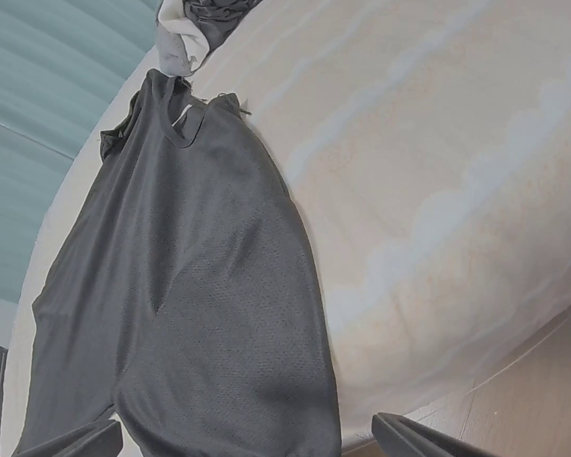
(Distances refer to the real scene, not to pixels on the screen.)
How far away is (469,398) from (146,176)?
0.563 m

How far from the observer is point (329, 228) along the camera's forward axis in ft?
0.419

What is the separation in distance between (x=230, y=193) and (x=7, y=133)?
1.905m

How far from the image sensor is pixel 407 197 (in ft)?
0.370

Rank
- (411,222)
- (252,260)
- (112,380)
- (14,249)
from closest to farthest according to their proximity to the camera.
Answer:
(411,222), (252,260), (112,380), (14,249)

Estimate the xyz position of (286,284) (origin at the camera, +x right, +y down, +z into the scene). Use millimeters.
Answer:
(1, 26, 123)

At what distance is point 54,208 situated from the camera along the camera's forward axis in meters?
0.965

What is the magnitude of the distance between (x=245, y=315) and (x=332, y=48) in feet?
0.647

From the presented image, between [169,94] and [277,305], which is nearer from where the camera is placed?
[277,305]

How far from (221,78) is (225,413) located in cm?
32.3

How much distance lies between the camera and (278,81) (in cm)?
21.3

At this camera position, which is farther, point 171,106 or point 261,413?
point 171,106

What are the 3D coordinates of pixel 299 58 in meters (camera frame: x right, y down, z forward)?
(0.015, -0.138, 0.212)

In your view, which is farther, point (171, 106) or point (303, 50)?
point (171, 106)

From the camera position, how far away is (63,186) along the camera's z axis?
1066 mm

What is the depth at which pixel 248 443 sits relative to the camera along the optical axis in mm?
118

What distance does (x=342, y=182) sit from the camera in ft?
0.437

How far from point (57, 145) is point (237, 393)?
6.225 feet

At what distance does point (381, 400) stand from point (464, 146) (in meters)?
0.132

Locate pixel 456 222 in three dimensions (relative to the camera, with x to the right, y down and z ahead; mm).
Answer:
(67, -4, 101)

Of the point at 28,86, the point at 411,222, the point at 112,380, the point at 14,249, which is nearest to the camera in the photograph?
the point at 411,222

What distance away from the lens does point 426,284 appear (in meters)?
0.103

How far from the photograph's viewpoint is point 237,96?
24.3cm
